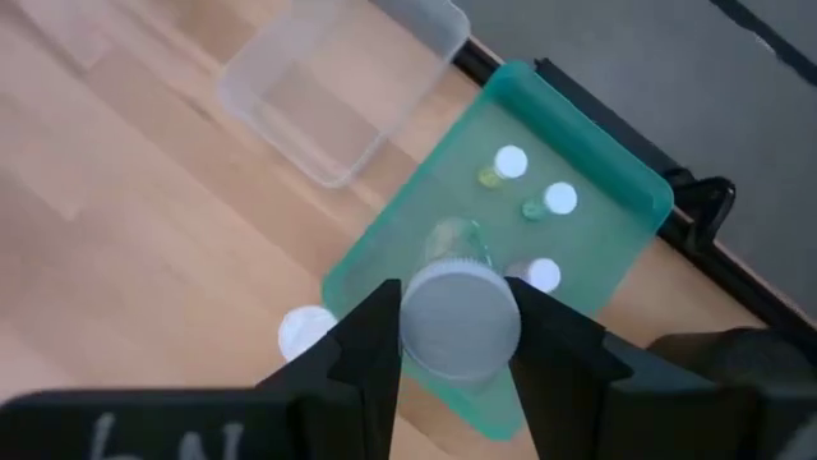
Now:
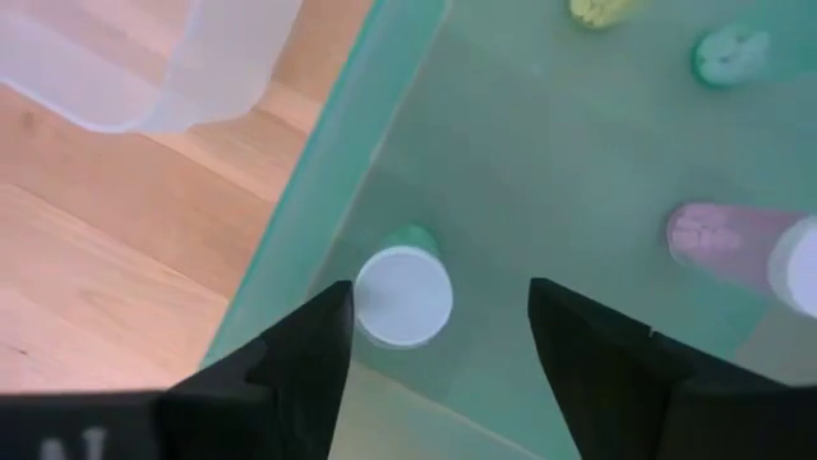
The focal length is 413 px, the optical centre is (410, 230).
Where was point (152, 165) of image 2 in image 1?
[286, 199]
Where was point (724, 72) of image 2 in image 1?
[532, 216]
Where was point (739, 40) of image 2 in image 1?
[535, 205]
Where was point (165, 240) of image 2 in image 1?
[281, 235]
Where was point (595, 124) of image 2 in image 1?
[483, 225]
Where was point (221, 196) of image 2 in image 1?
[316, 220]
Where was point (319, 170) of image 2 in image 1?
[366, 218]
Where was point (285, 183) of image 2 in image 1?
[349, 220]
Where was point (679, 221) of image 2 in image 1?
[510, 269]
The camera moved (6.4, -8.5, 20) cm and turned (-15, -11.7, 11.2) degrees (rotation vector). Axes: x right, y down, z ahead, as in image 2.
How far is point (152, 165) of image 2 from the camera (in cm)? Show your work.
In image 1: (286, 199)
Lens distortion: small
With the camera's turn undone = (286, 199) rotated by (15, 11.7, -11.2) degrees = (356, 107)
Parallax in x = 356 - 152 = 204 px
Pixels from centre = 356 - 410 = -54 px
Depth = (focal length * move right - pixels from centre * move ahead) / parallax = (413 * 6.4 - (-54) * 20) / 204 = (2643.2 - (-1080)) / 204 = 3723.2 / 204 = 18.3 cm
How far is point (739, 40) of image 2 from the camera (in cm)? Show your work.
In image 1: (535, 205)
Lens distortion: small
With the camera's turn undone = (535, 205) rotated by (15, 11.7, -11.2) degrees = (626, 47)
Parallax in x = 626 - 739 = -113 px
Pixels from centre = 626 - 410 = 216 px
Depth = (focal length * move right - pixels from centre * move ahead) / parallax = (413 * 6.4 - 216 * 20) / (-113) = (2643.2 - 4320) / (-113) = -1676.8 / (-113) = 14.8 cm
